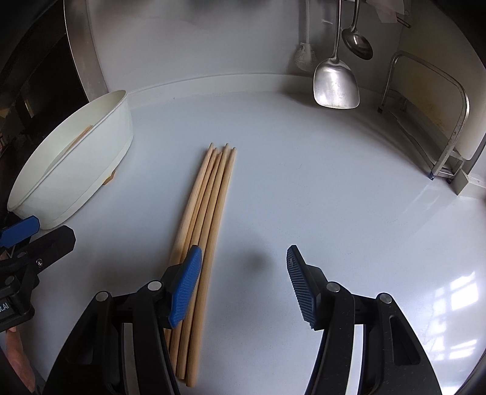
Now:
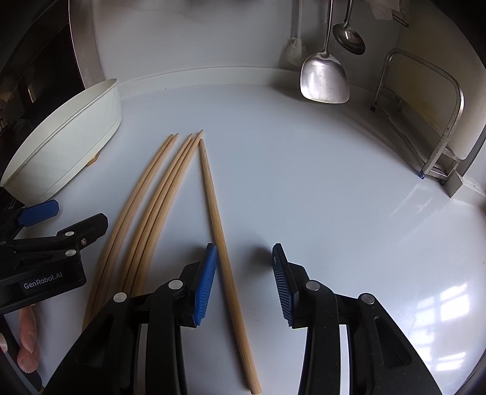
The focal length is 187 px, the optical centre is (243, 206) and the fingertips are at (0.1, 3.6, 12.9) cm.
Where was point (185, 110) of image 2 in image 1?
[201, 122]
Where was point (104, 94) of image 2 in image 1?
[116, 108]
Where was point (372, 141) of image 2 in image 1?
[384, 146]
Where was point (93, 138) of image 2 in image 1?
[108, 156]
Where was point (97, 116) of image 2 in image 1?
[112, 133]
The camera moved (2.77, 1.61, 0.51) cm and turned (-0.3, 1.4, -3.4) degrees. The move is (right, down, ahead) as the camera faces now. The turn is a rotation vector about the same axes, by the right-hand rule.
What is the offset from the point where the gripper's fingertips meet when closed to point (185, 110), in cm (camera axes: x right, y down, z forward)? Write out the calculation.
Same point in image 1: (201, 122)
Lens distortion: too large to triangulate
Estimated depth ≈ 26.1 cm
Right of the camera ≈ -9.4 cm
Down from the camera ≈ -15.3 cm
From the fingertips = (right, down, depth) - fingertips = (-9.4, -15.3, 26.1) - (0.1, 3.6, 12.9) = (-9.5, -18.9, 13.2) cm
Between the fingers? no
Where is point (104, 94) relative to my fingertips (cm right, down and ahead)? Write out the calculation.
Same point in image 1: (116, 108)
Lens distortion: too large to triangulate
Estimated depth ≈ 16.2 cm
Right of the camera ≈ -18.5 cm
Down from the camera ≈ -14.9 cm
From the fingertips = (right, down, depth) - fingertips = (-18.5, -14.9, 16.2) - (0.1, 3.6, 12.9) = (-18.6, -18.5, 3.3) cm
Between the fingers? no
